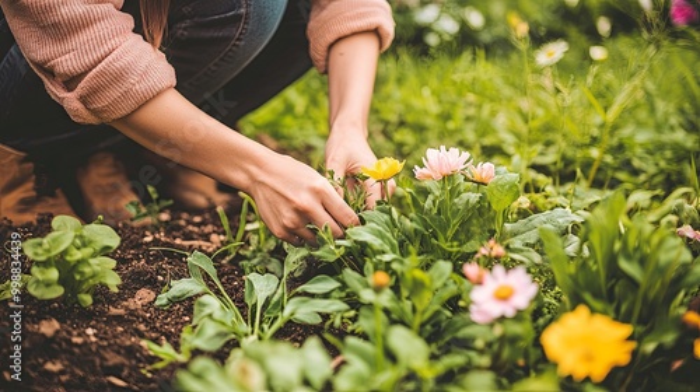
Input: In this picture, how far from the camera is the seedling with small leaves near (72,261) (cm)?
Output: 105.1 centimetres from the camera.
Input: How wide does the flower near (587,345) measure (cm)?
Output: Roughly 7.9 centimetres.
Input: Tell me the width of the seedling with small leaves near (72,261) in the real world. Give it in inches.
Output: It's about 4.1 inches across.
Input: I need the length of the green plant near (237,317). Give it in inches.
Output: Somewhere around 8.0 inches.
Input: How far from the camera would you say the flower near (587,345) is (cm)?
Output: Estimated at 88.3 centimetres.
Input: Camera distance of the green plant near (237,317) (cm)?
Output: I'd estimate 111.2 centimetres.
